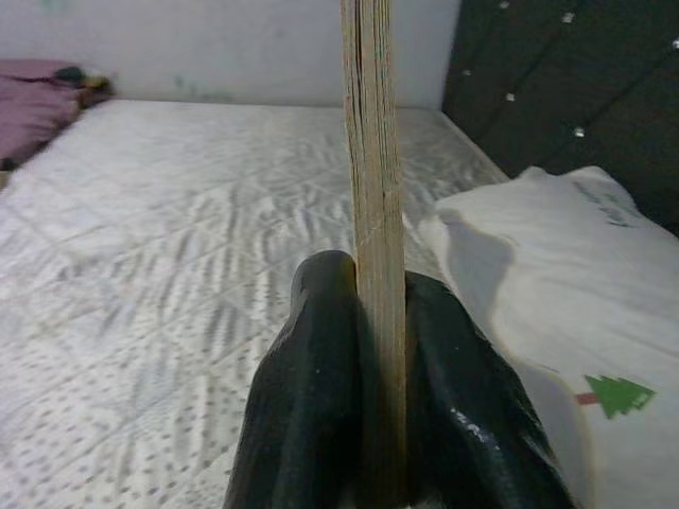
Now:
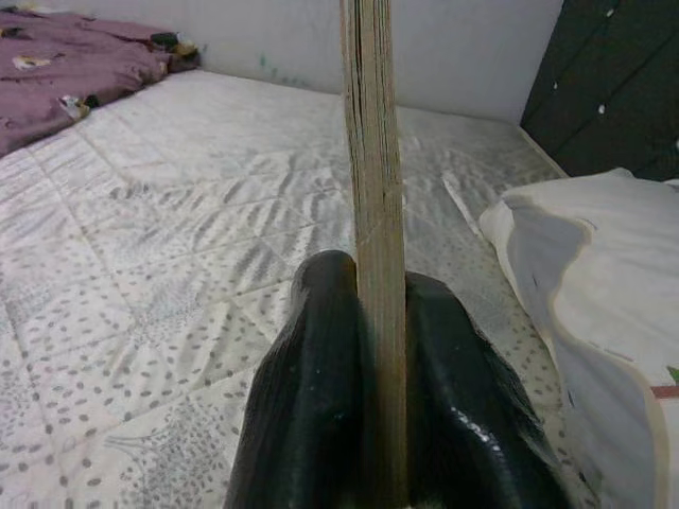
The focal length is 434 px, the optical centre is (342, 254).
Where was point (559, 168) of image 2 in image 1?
[482, 153]
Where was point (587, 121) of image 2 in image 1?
[499, 108]
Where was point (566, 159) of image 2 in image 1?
[486, 144]
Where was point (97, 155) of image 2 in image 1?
[31, 231]
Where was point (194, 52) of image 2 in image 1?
[104, 82]
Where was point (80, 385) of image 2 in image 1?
[88, 499]
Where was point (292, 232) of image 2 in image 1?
[250, 282]
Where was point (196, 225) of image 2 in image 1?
[156, 294]
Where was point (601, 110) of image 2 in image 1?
[509, 98]
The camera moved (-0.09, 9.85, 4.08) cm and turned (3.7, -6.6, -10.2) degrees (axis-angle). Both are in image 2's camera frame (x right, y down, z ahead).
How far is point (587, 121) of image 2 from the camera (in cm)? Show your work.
Match in image 1: (499, 108)
Lens distortion: small
Corrected for the turn = (499, 108) rotated by (-3.7, 6.6, 10.2) degrees = (577, 167)
Disparity in y = 167 - 121 = 46 px
Pixels from centre = 167 - 254 = -87 px
Depth = (focal length * move down - pixels from centre * move ahead) / disparity = (434 * 9.85 - (-87) * 4.08) / 46 = (4274.9 - (-354.96)) / 46 = 4629.86 / 46 = 100.6 cm
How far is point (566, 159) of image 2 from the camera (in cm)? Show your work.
Match in image 1: (486, 144)
Lens distortion: small
Corrected for the turn = (486, 144) rotated by (-3.7, 6.6, 10.2) degrees = (557, 201)
Disparity in y = 201 - 159 = 42 px
Pixels from centre = 201 - 254 = -53 px
Depth = (focal length * move down - pixels from centre * move ahead) / disparity = (434 * 9.85 - (-53) * 4.08) / 42 = (4274.9 - (-216.24)) / 42 = 4491.14 / 42 = 106.9 cm
